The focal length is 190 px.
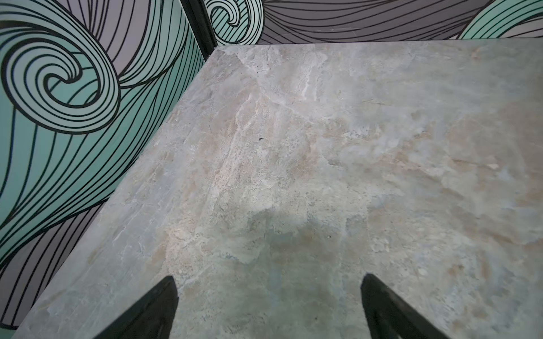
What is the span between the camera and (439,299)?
0.441 feet

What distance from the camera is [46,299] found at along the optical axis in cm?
18.1

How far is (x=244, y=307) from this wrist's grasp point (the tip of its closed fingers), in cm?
7.7

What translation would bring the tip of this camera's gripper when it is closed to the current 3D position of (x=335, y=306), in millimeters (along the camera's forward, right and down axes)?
(47, 51, 41)

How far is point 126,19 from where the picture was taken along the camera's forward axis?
0.27 m

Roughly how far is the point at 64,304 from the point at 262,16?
0.47 metres

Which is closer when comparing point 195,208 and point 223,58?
point 195,208

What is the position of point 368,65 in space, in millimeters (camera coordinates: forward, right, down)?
(280, 148, -150)

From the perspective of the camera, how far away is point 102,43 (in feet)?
0.82

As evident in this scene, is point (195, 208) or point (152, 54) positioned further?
point (152, 54)

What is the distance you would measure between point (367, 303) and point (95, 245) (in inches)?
10.08

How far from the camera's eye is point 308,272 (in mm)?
156

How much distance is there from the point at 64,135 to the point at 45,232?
10.7cm

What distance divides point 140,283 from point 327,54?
375 millimetres

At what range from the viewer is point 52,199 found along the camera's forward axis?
222 millimetres

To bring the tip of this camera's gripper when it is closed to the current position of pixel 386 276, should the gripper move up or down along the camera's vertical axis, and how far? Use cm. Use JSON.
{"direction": "down", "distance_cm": 2.2}

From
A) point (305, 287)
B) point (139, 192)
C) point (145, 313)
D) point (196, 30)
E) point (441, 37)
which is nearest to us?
point (145, 313)

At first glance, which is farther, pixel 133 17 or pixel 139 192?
pixel 133 17

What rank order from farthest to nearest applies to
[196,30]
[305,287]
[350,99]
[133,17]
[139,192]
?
[196,30] → [133,17] → [350,99] → [139,192] → [305,287]

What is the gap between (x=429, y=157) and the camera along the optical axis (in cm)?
19.1

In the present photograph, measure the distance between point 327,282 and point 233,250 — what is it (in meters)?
0.08

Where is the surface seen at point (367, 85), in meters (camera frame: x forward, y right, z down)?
(0.259, 0.136, -0.113)

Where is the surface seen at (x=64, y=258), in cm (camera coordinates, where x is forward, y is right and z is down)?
(24.1, -25.7, 10.0)

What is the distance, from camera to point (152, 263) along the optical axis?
18.2 centimetres

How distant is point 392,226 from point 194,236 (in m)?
0.18

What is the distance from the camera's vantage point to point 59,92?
0.710 feet

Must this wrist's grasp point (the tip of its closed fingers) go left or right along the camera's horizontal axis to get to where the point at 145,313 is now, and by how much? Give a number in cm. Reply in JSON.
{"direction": "left", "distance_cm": 4.5}
